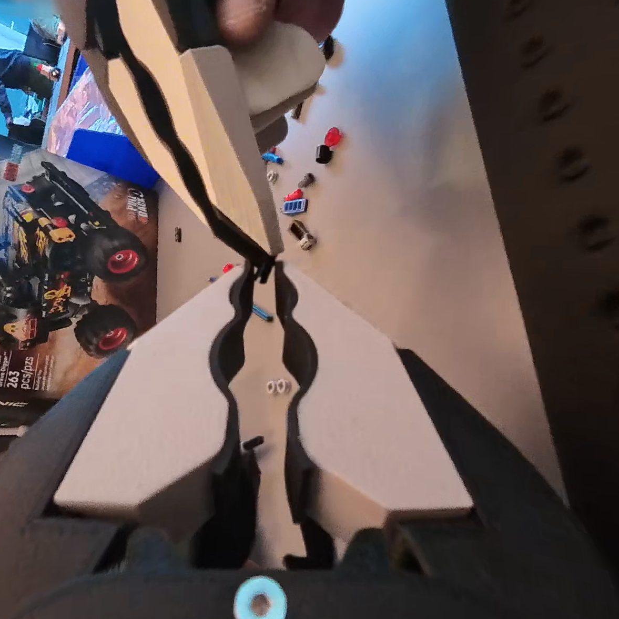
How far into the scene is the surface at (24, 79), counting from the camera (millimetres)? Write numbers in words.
two thousand seven hundred fifty-six millimetres
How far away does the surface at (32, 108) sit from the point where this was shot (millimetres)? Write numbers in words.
two thousand nine hundred thirty-nine millimetres
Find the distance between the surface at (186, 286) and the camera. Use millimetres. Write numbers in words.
three hundred seventy-six millimetres
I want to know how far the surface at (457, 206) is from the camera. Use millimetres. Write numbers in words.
one hundred seventy-seven millimetres
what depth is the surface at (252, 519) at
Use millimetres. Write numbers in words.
two hundred thirty-six millimetres
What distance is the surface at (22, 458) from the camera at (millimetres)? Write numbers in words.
sixty-five millimetres
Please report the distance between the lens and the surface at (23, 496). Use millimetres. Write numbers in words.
sixty millimetres
